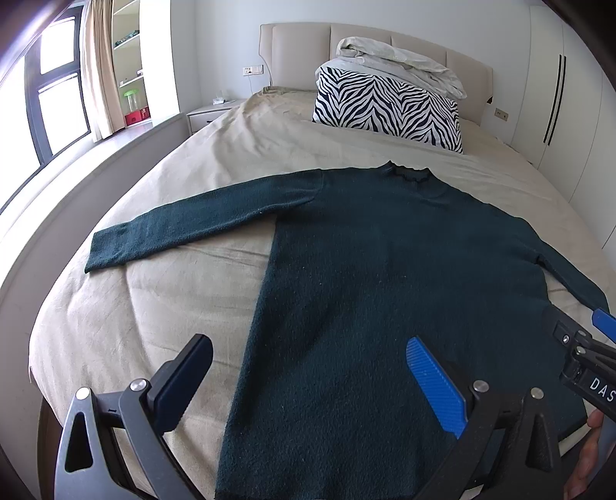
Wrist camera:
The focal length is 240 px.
Distance from the dark green long-sleeved sweater seen at (385, 277) to the beige sheet seen at (231, 154), in cm? Answer in a sentence. Answer: The beige sheet seen at (231, 154) and the dark green long-sleeved sweater seen at (385, 277) are 47.6 cm apart.
Distance from pixel (298, 403) to pixel (301, 81), in cm? Tell me briefly. Answer: Pixel (301, 81) and pixel (298, 403) are 197.8 cm apart.
Distance from pixel (492, 362) to pixel (396, 114), in cm? Tell me briefly. Answer: Pixel (396, 114) and pixel (492, 362) are 83.7 cm apart.
Distance from pixel (249, 70) to pixel (454, 185), in cm? Tell me briefly. Answer: Pixel (454, 185) and pixel (249, 70) are 199.1 cm apart.
Between the dark green long-sleeved sweater seen at (385, 277) and pixel (301, 81), which is nearer the lens? Answer in a sentence. Answer: Between pixel (301, 81) and the dark green long-sleeved sweater seen at (385, 277), the lens is nearest to the dark green long-sleeved sweater seen at (385, 277).
Of the two, the beige sheet seen at (231, 154) and pixel (396, 114), which one is farther back? Answer in a sentence. Answer: Out of the beige sheet seen at (231, 154) and pixel (396, 114), the one further from the camera is pixel (396, 114).
How far off is pixel (165, 239) from whoever took this picture, in cm? Answer in a sentence. Answer: The estimated depth of pixel (165, 239) from the camera is 29.6 cm.
How far does the camera sit from pixel (298, 403), in cm? Answer in a sentence. Answer: From the viewpoint of this photo, pixel (298, 403) is 17.7 cm away.
